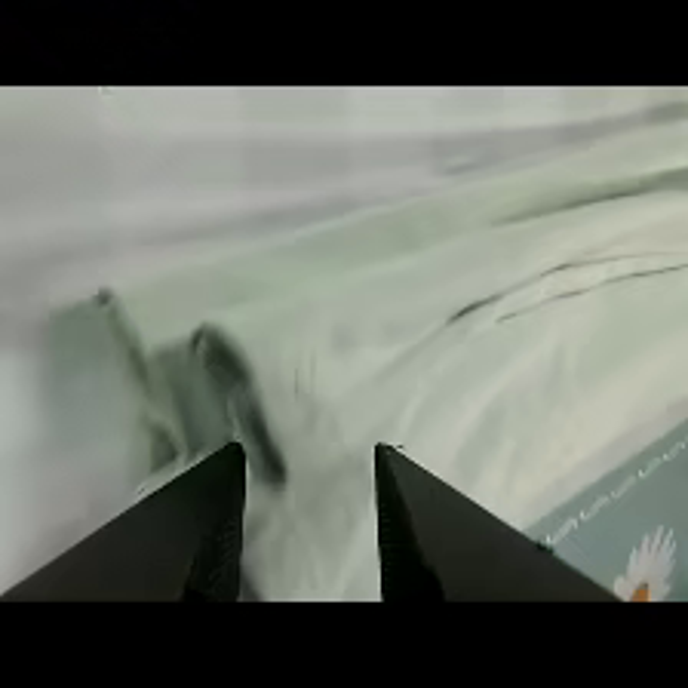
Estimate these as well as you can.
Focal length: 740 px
Q: The spot at 130,320 from the spot at 446,195, distance, in millimetres? Return JSON.
A: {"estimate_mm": 125}
Q: Which would the camera see as farther away: the spot at 130,320 or the spot at 634,499? Return JSON.
A: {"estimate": "spot at 634,499"}
Q: I'm wondering how far the spot at 634,499 is from the spot at 425,133. In millimetres, please. Return JSON.
A: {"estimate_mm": 300}
Q: in the picture how much farther away the spot at 446,195 is than the spot at 90,351
In millimetres, please. Return JSON.
A: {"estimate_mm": 78}
